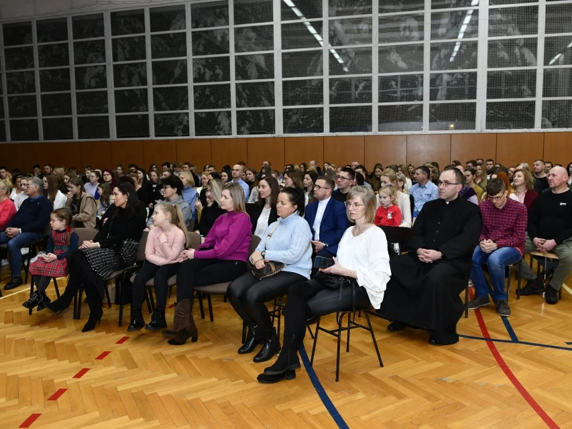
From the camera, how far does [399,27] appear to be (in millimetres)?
14697

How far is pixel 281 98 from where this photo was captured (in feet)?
52.3

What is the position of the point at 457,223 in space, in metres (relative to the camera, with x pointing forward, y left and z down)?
(4.34, -1.54, 0.08)

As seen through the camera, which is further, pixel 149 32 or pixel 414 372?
pixel 149 32

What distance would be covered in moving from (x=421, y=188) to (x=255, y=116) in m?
10.2

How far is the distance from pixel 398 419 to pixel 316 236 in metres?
2.27

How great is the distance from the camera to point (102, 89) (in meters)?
17.6

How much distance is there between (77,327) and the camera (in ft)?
16.0

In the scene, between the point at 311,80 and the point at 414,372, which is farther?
the point at 311,80

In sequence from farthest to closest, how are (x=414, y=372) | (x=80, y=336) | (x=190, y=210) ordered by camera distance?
(x=190, y=210), (x=80, y=336), (x=414, y=372)

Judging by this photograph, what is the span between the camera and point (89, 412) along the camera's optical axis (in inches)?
125

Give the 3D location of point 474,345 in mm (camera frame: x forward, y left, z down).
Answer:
(4116, -1605, 1116)

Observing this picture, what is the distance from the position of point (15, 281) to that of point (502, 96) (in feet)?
43.5

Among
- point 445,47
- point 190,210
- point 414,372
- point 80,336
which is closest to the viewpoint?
point 414,372

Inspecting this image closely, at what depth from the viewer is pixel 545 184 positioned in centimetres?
892

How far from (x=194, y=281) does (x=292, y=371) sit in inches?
49.9

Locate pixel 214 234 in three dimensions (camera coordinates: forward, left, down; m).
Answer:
(4.71, 0.69, 0.19)

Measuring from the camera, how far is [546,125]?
14078 millimetres

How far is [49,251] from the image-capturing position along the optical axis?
549 centimetres

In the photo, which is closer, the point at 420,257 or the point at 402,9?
the point at 420,257

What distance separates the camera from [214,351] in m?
4.18

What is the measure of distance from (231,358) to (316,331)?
2.62 ft

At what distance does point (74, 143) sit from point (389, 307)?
16.8 meters
